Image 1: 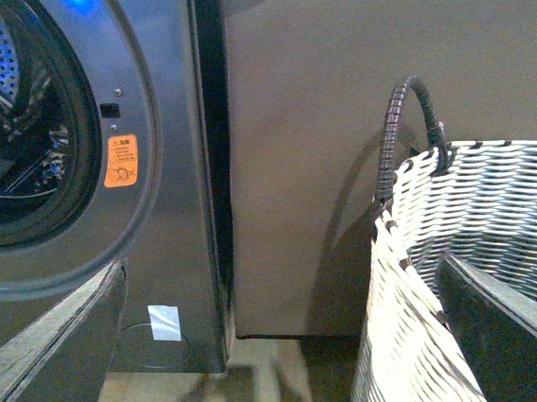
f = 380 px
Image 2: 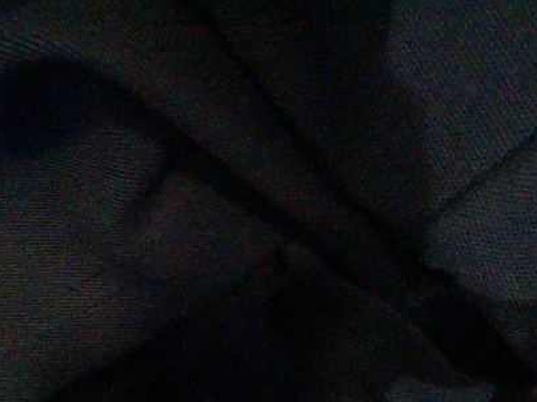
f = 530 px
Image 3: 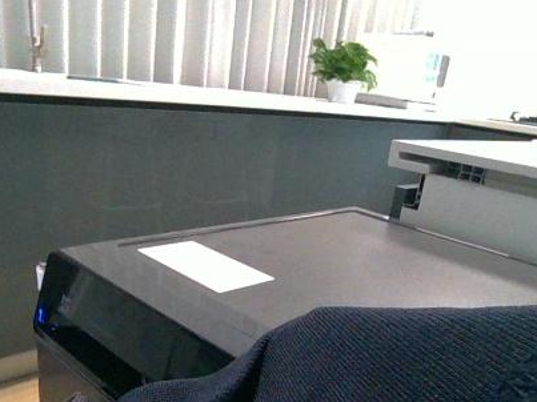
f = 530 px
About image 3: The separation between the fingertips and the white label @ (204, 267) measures 16.7 in.
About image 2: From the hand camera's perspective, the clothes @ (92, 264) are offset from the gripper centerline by 1.0 in up.
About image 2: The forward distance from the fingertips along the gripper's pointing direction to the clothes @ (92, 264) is 0.2 in.
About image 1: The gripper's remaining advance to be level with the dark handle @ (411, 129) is 11.1 in.
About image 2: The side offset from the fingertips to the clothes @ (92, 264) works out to 1.4 in to the left.
